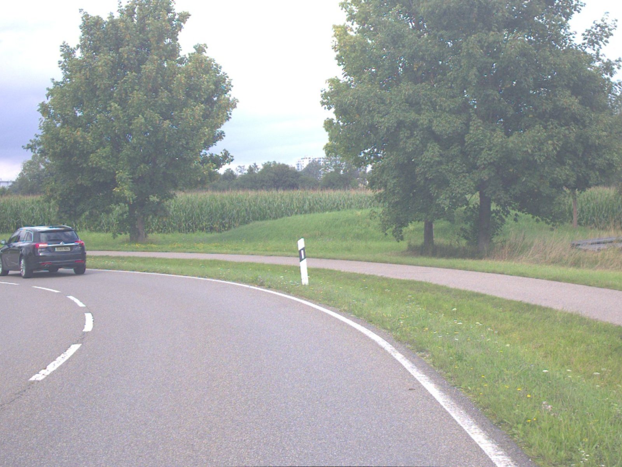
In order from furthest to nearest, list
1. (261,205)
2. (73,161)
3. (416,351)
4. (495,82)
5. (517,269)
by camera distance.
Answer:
(261,205) > (73,161) > (495,82) > (517,269) > (416,351)

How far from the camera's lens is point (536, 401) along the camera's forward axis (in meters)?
10.1

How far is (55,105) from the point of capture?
57.9m

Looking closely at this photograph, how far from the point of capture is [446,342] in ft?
47.7

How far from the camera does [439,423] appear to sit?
31.1 ft

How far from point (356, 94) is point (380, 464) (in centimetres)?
3297

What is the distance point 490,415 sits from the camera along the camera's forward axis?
9.97 metres

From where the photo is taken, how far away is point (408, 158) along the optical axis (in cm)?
3926

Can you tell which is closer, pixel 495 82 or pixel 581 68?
pixel 581 68

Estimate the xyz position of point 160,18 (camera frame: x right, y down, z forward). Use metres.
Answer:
(-6.54, -9.29, 58.05)

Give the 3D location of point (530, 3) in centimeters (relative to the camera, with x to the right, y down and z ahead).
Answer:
(646, -670, 3905)

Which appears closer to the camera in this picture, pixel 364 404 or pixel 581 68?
pixel 364 404

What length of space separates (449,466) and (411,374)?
453 cm

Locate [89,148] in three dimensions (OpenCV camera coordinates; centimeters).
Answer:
(-934, -358, 5646)

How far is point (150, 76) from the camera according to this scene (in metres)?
57.6

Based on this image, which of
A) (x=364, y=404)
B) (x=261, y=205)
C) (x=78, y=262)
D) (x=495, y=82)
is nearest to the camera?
(x=364, y=404)

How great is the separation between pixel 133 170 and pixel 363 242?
1091 centimetres

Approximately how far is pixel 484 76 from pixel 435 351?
24339 millimetres

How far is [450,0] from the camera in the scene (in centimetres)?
3885

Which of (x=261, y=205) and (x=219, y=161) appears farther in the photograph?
(x=261, y=205)

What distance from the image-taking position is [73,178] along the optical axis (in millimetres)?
60057

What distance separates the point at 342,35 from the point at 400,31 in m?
4.39

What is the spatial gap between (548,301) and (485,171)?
15017 millimetres
